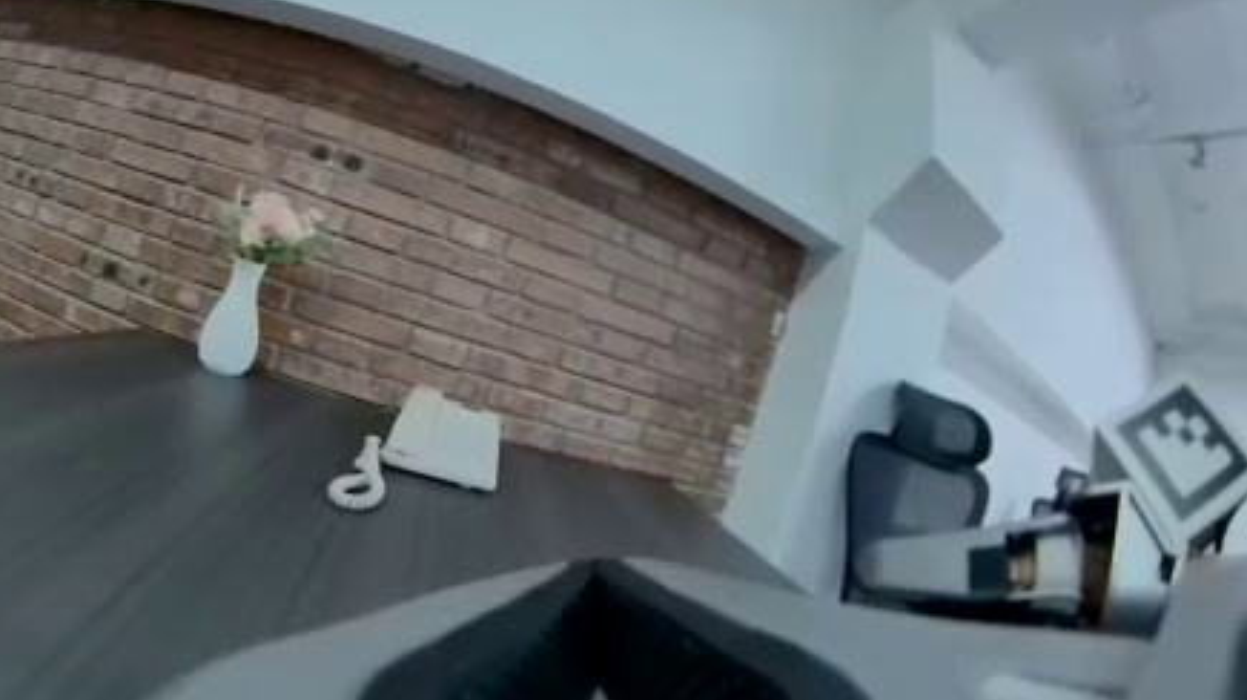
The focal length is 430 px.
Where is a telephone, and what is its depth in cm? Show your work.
Location: (442, 440)
Endpoints: (396, 422), (498, 451)
Apparent size = sqrt((498 - 396)**2 + (451 - 422)**2) = 106 px
Actual size ~ 16.7 cm
Depth = focal length * actual size / apparent size = 430 * 16.7 / 106 = 67.7 cm
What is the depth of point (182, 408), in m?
0.46
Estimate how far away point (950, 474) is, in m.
0.86
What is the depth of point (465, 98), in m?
0.82
